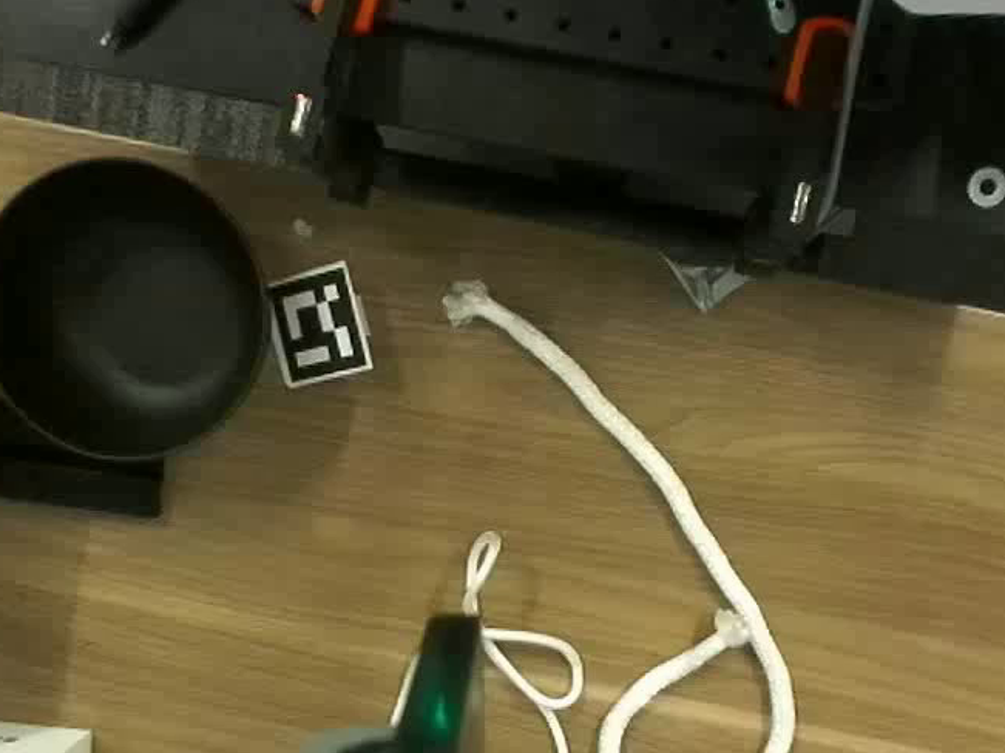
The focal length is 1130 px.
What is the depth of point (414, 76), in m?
0.556
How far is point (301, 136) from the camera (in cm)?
52.7
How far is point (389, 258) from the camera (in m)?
0.702
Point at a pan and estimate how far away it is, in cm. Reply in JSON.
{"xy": [121, 314], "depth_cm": 71.0}
